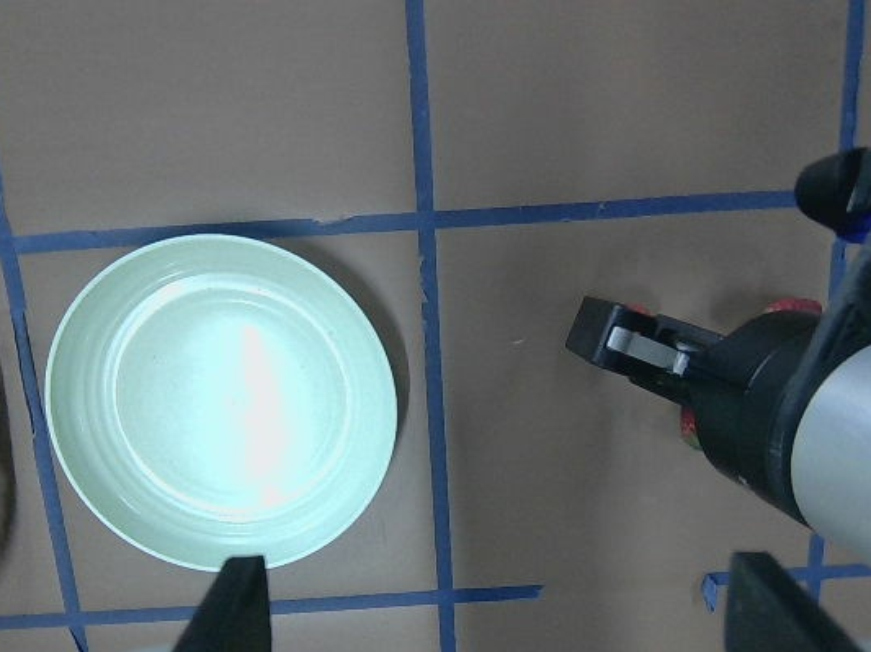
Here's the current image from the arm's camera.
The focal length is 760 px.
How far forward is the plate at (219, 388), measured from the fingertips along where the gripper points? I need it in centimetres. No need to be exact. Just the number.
29
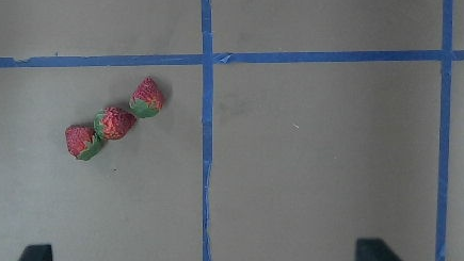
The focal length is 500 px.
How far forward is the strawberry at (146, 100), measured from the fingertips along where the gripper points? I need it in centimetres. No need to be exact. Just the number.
31
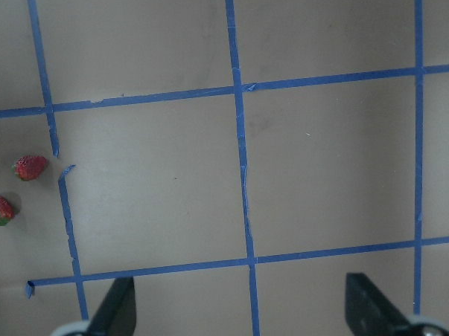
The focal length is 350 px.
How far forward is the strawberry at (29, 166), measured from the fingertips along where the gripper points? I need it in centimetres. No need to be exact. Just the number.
27
